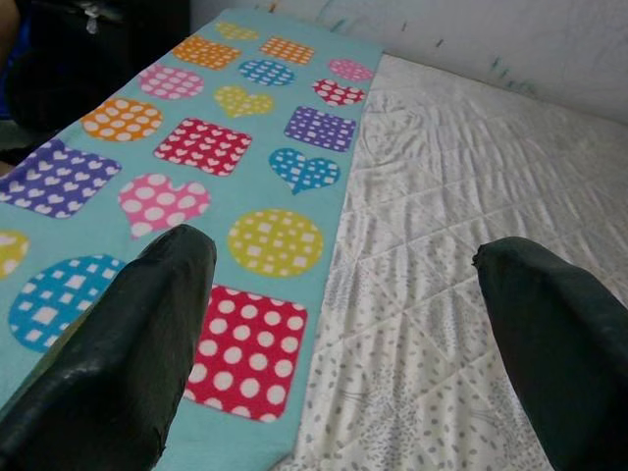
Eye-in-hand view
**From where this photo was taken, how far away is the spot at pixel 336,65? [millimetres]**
about 1076 millimetres

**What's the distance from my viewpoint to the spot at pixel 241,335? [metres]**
about 0.449 metres

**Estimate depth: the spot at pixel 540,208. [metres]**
about 0.770 metres

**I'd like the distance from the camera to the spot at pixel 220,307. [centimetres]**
about 47.2 centimetres

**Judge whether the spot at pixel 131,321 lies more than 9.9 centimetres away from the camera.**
nope

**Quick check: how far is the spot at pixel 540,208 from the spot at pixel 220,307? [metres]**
about 0.639 metres

